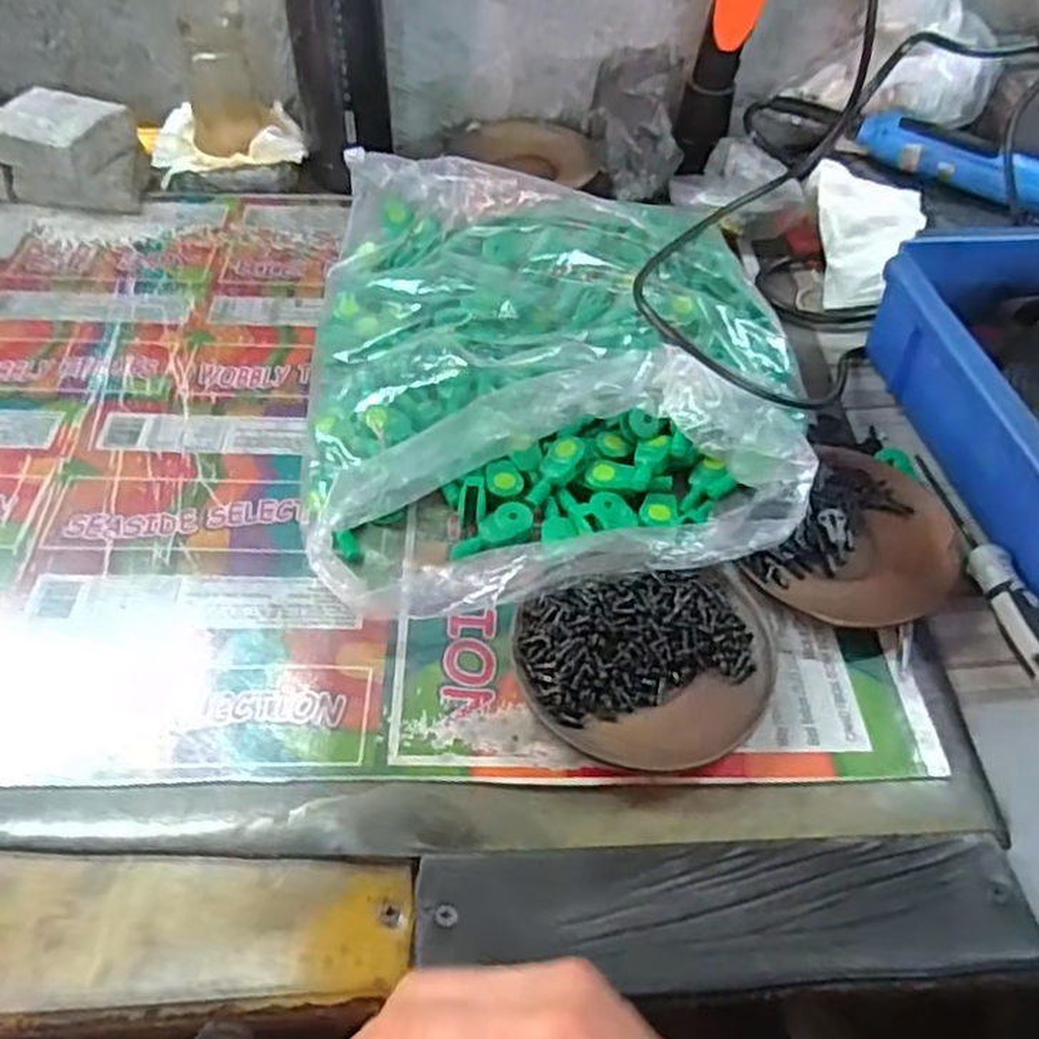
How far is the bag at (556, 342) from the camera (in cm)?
46.7
